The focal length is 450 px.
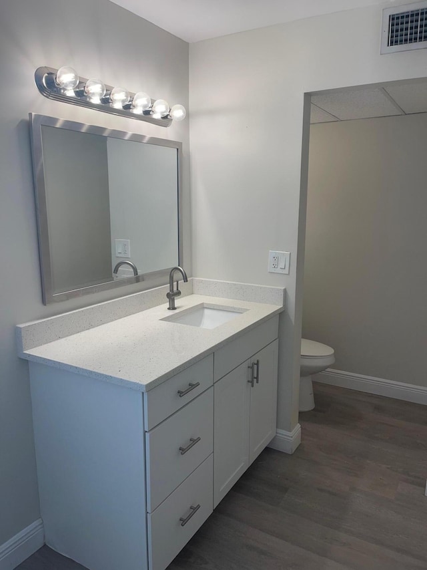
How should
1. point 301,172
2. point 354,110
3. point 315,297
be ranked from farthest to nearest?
point 315,297, point 354,110, point 301,172

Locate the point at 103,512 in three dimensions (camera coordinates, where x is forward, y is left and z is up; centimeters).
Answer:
(162, 40, -82)

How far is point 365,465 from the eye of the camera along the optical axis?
2436 mm

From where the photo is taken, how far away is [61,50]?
1741 mm

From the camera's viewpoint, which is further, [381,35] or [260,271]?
[260,271]

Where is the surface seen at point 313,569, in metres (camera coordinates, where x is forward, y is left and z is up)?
(1.76, -0.39, -1.12)

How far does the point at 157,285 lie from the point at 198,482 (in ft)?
3.48

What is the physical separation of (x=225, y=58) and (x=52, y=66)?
1036 mm

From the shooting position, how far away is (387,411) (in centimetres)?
306

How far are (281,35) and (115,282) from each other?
1475mm

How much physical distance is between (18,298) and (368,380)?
103 inches

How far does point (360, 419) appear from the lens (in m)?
2.95

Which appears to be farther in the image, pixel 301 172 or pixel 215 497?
pixel 301 172

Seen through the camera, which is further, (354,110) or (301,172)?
(354,110)

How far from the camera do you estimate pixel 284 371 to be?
8.29 ft

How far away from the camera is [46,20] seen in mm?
1672

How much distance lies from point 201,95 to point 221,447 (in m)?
1.87

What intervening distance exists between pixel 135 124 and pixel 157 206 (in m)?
0.43

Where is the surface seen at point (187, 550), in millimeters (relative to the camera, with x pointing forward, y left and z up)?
(1842, 106, -1093)

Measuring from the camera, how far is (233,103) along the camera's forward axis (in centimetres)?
242

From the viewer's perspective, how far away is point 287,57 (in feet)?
7.32

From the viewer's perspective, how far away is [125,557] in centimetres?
159

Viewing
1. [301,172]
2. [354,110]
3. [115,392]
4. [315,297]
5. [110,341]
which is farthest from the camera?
[315,297]
